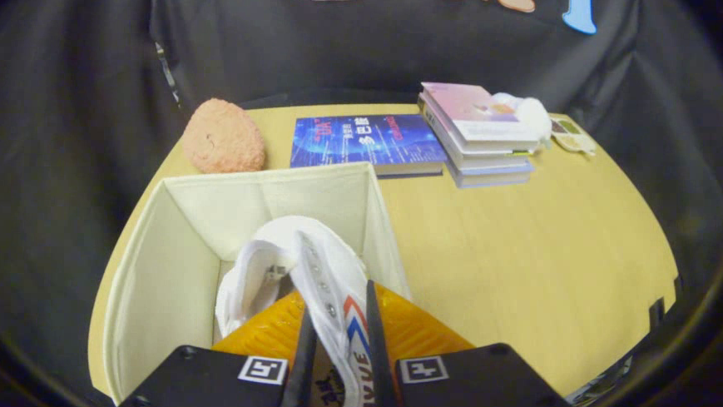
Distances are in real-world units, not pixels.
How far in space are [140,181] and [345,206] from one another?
699 mm

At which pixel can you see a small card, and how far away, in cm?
(572, 138), 55.9 cm

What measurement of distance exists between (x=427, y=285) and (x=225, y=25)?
2.541 ft

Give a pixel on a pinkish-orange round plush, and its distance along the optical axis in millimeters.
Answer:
(224, 138), 385 millimeters

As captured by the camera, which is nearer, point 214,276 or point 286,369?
point 286,369

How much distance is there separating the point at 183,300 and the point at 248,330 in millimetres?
176

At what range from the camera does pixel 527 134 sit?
0.410 m

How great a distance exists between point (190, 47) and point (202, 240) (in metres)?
0.632

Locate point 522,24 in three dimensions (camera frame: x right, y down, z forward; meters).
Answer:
(0.475, -0.570, 0.510)

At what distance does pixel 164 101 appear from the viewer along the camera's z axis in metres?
0.573

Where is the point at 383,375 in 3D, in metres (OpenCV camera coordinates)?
(0.007, 0.061, 0.068)

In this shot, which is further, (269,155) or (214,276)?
(269,155)

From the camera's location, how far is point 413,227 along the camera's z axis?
389 millimetres

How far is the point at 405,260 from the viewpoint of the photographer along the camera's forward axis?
0.348 meters

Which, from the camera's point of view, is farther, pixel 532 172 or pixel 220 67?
pixel 220 67

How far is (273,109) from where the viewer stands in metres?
0.628

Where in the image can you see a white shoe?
(310, 273)

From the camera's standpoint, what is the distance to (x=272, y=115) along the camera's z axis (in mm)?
608

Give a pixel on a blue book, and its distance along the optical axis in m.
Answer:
(364, 142), 0.460 m

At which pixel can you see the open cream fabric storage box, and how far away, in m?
(160, 273), 0.181 m

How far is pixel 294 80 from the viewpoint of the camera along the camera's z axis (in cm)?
64.5

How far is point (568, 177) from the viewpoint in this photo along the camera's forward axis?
18.76 inches
